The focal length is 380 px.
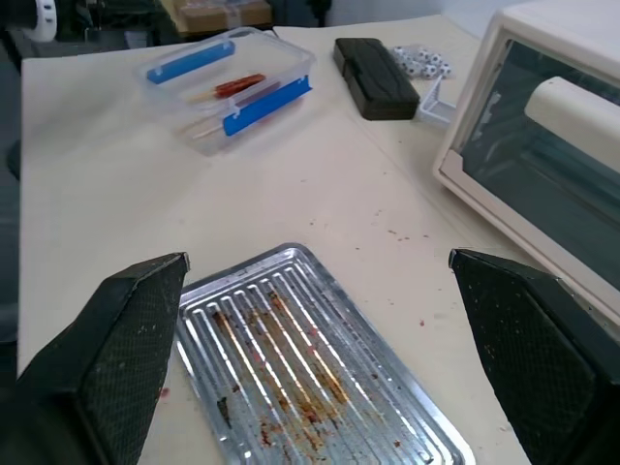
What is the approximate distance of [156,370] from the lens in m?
0.081

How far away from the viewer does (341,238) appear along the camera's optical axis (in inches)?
15.06

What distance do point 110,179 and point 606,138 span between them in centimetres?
44.1

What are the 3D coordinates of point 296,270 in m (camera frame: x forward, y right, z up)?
(0.344, -0.006, -0.034)

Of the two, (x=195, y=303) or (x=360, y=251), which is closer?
(x=195, y=303)

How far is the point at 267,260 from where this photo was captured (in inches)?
13.70

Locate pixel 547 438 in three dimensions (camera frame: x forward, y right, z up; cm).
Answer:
(6.5, 4.2, -3.5)

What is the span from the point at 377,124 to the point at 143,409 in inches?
20.23

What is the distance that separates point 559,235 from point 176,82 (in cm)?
48.7

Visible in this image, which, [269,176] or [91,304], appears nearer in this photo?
[91,304]

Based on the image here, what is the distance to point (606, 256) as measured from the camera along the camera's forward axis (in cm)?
31.4

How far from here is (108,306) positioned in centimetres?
6.8

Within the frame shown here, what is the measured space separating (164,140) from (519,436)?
0.469 metres

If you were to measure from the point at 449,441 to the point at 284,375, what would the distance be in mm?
122

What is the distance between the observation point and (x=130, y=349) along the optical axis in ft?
0.224

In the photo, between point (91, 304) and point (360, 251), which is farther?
point (360, 251)

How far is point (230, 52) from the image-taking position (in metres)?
0.564

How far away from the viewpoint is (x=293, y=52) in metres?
0.552

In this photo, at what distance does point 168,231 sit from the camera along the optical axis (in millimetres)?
368

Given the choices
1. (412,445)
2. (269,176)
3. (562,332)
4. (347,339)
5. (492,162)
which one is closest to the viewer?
(562,332)

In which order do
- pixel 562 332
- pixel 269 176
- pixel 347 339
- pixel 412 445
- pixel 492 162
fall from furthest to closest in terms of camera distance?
pixel 269 176, pixel 492 162, pixel 347 339, pixel 412 445, pixel 562 332

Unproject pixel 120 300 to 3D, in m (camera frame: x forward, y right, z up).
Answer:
(0.069, -0.033, -0.012)

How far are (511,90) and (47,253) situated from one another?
1.429 feet
